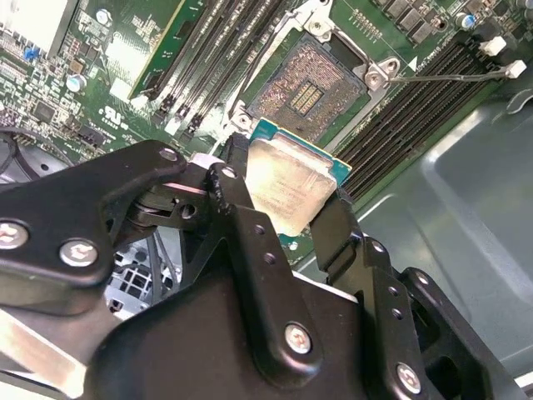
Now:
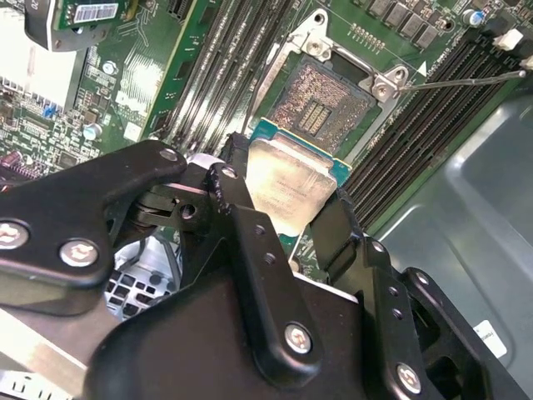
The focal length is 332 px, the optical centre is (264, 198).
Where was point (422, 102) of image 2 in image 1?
[409, 95]
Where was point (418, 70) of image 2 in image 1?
[409, 64]
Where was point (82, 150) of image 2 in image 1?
[62, 102]
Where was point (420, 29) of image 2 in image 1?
[417, 24]
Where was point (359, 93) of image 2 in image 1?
[352, 79]
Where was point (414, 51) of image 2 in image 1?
[408, 45]
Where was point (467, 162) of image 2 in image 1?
[441, 159]
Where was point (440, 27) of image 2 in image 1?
[434, 25]
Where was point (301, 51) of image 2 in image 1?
[302, 29]
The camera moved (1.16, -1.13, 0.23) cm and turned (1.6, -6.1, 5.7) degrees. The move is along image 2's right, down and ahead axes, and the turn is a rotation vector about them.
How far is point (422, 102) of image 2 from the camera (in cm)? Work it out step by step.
Match in image 1: (409, 95)
Lens distortion: small
Without the rotation = (409, 95) rotated by (-1.6, 6.1, -5.7) degrees = (440, 84)
Parallax in x = 440 - 422 = 18 px
Pixels from centre = 440 - 264 = 176 px
Depth = (focal length · move right - pixels from centre · move ahead) / parallax = (332 · 1.16 - 176 · 0.23) / 18 = (385.12 - 40.48) / 18 = 344.64 / 18 = 19.1 cm
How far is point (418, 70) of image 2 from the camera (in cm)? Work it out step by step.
Match in image 1: (409, 64)
Lens distortion: small
Without the rotation = (409, 64) rotated by (-1.6, 6.1, -5.7) degrees = (437, 52)
Parallax in x = 437 - 418 = 19 px
Pixels from centre = 437 - 264 = 173 px
Depth = (focal length · move right - pixels from centre · move ahead) / parallax = (332 · 1.16 - 173 · 0.23) / 19 = (385.12 - 39.79) / 19 = 345.33 / 19 = 18.2 cm
